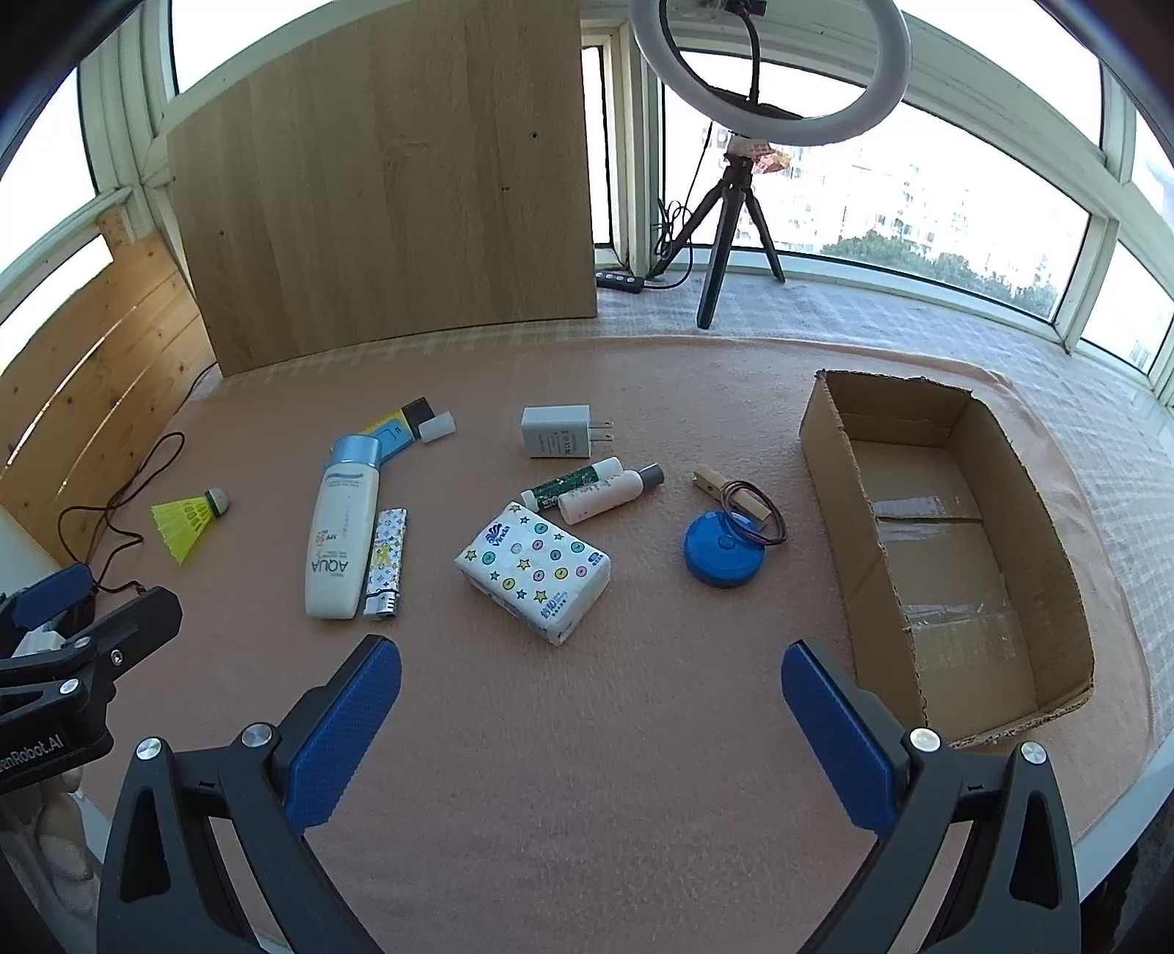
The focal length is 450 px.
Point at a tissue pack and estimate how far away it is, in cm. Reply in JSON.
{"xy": [531, 569], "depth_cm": 24.5}
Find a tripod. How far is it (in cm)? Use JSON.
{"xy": [735, 175], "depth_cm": 36.1}
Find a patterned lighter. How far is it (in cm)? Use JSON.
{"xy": [386, 565], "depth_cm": 27.2}
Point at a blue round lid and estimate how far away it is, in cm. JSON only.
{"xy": [723, 547], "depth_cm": 26.2}
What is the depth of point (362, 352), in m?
0.461
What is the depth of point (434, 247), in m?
0.401
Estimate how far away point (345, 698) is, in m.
0.077
